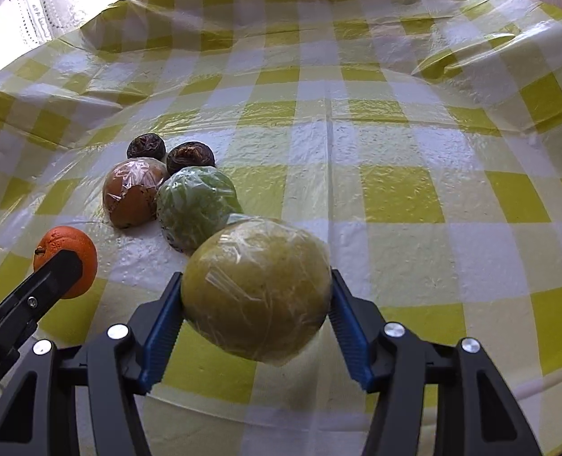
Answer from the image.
(1) Which object has the greater depth, the surface at (421,260) or the surface at (70,250)?
Solution: surface at (421,260)
(2) Which object has the greater depth, the surface at (143,34) or the surface at (251,175)?
Solution: surface at (143,34)
(3) Can you tell how far the surface at (439,111) is from the camera (cm)? Leave out the unit.
Solution: 24.1
(4) Please report the distance between the lens and the surface at (367,108). In cm, please. Leave out the unit.
Solution: 25.3
(5) Is the surface at (47,170) at less than 50 cm from the camera? Yes or no?
Solution: yes
